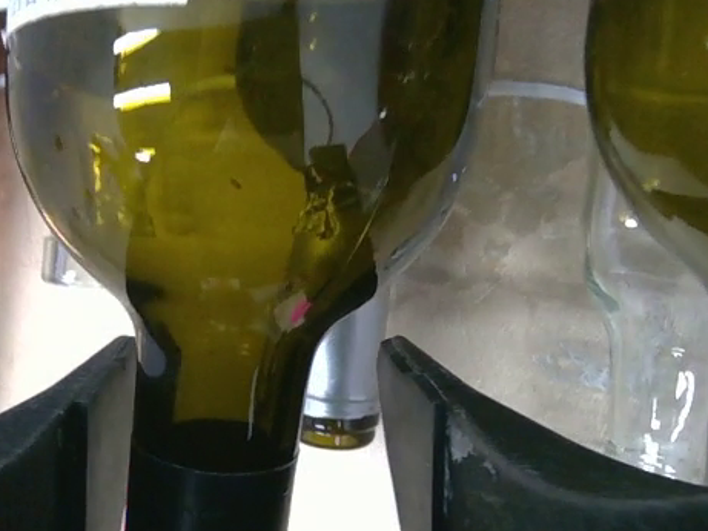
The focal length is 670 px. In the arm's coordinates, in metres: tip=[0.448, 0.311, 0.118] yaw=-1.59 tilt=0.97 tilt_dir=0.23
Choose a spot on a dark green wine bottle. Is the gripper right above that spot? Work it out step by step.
Dark green wine bottle: pixel (243, 114)
Where the gripper would land: (260, 350)
Gap right in the picture: about 0.020 m (measured in the arm's xy plane; from this camera angle, the point appears left of the landing spot)
Gap up in the picture: about 0.034 m
Picture right, in the arm's axes = (cos(yaw), sin(yaw)) = (cos(-1.59), sin(-1.59)) = (-0.019, -1.000)
Picture up, in the arm's axes = (-sin(yaw), cos(yaw)) = (1.000, -0.019)
Move = gap right * picture right + gap up * picture up = 0.020 * (-0.019, -1.000) + 0.034 * (1.000, -0.019) = (0.034, -0.021) m
New position = tip + move = (0.448, 0.311) + (0.034, -0.021) = (0.482, 0.290) m
Length of the move = sqrt(0.034^2 + (-0.021)^2) = 0.040 m
Lined up (within 0.02 m)? 0.040 >= 0.02, so no
